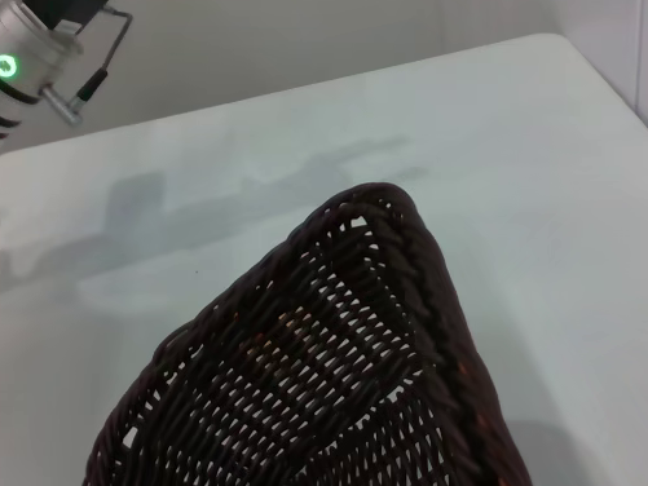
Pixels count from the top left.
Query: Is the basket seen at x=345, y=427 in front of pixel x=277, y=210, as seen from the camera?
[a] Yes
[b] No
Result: a
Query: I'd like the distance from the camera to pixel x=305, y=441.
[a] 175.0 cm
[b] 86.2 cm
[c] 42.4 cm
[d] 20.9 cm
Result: c
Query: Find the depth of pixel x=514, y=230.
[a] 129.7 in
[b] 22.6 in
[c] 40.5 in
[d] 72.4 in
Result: b
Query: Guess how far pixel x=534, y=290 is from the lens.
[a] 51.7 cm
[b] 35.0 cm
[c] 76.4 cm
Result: a
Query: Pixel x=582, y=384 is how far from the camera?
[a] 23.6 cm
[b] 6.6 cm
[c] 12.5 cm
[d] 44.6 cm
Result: d
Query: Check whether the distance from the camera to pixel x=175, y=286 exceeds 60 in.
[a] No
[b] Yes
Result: a
